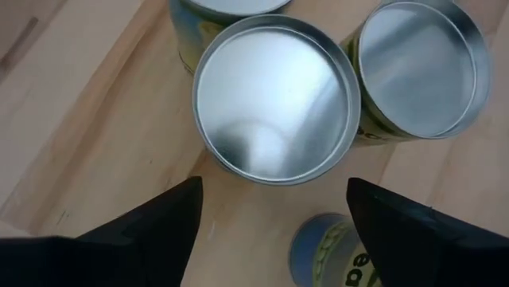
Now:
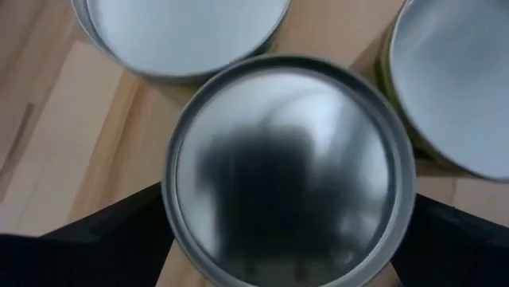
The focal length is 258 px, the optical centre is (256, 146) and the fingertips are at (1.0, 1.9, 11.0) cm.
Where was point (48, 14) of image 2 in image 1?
out of view
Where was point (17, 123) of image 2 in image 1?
[16, 32]
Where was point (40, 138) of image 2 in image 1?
[39, 53]
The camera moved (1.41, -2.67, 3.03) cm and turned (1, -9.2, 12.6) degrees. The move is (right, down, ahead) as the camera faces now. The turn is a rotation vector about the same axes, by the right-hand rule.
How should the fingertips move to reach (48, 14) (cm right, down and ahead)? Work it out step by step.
Match in image 1: out of view, so can't triangulate
Depth by eye ≈ 18.0 cm
Right of the camera ≈ -14.7 cm
Down from the camera ≈ -9.3 cm
Offset = (right, down, depth) - fingertips = (-14.7, -9.3, 18.0) - (1.0, 1.9, 11.0) = (-15.7, -11.2, 7.0) cm
Between the fingers? no
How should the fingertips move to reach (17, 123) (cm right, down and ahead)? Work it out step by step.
Match in image 1: (16, 32)
Lens distortion: small
Without the rotation = (16, 32) rotated by (-1, 9.2, -12.6) degrees = (69, 95)
Disparity in x = 69 - 17 = 52 px
Pixels from centre = 69 - 256 = -187 px
Depth = (focal length · move right - pixels from centre · move ahead) / disparity = (258 · 1.41 - (-187) · 3.03) / 52 = (363.78 - (-566.61)) / 52 = 930.39 / 52 = 17.9 cm
Right of the camera ≈ -16.8 cm
Down from the camera ≈ -1.6 cm
Offset = (right, down, depth) - fingertips = (-16.8, -1.6, 17.9) - (1.0, 1.9, 11.0) = (-17.8, -3.5, 6.9) cm
Between the fingers? no
